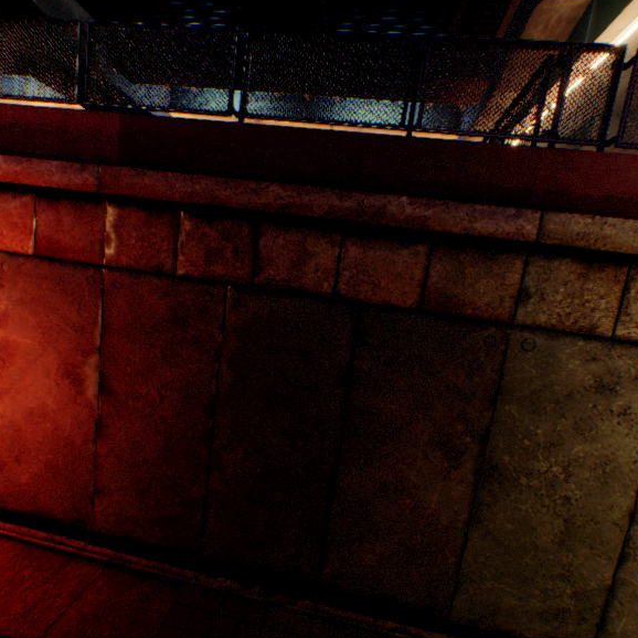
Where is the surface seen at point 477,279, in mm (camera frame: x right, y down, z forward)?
(2106, -519, 4704)

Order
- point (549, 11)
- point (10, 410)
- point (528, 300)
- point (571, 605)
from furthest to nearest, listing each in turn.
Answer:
point (549, 11)
point (10, 410)
point (571, 605)
point (528, 300)

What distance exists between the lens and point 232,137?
5.19 m

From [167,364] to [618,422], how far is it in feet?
21.2

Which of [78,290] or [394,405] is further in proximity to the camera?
[78,290]

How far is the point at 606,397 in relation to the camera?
183 inches

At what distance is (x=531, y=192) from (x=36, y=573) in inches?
363

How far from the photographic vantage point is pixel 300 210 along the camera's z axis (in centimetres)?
479

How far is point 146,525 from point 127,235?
15.7ft

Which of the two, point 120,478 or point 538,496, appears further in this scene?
point 120,478

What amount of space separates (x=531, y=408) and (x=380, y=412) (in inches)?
80.3

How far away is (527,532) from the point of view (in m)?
4.98

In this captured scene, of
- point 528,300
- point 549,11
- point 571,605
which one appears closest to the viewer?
point 528,300

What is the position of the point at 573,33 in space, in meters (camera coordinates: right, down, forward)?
(7.92, -8.87, 11.13)

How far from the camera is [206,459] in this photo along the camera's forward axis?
5.61 metres

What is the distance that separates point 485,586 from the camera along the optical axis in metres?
5.16

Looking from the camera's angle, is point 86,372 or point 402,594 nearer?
point 402,594

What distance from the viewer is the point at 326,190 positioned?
4711 millimetres

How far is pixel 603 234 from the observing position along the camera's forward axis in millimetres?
4282

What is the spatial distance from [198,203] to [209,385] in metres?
2.71

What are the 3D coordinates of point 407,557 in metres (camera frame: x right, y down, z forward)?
(1.35, 3.62, 5.29)

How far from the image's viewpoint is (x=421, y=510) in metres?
5.19

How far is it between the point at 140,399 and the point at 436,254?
16.6 ft
